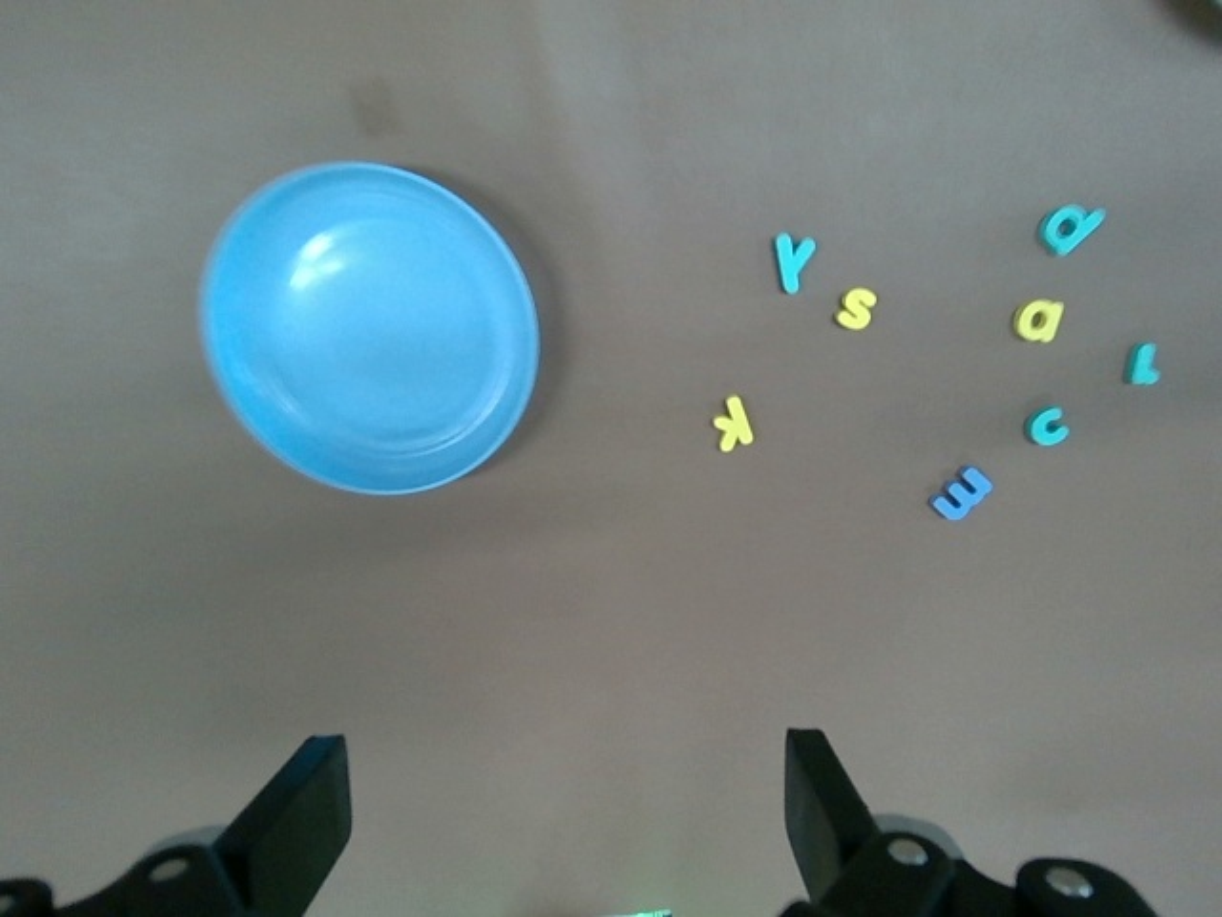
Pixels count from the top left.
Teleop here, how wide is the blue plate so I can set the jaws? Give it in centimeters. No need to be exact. 20 centimetres
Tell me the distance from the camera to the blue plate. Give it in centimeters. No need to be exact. 46 centimetres
